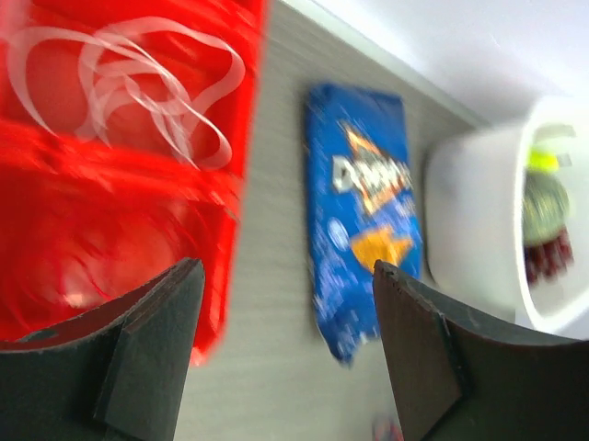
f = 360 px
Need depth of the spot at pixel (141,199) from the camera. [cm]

28.8

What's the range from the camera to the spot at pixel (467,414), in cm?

7.2

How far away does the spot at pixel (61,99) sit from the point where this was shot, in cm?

25.7

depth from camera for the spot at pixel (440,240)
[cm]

50.3

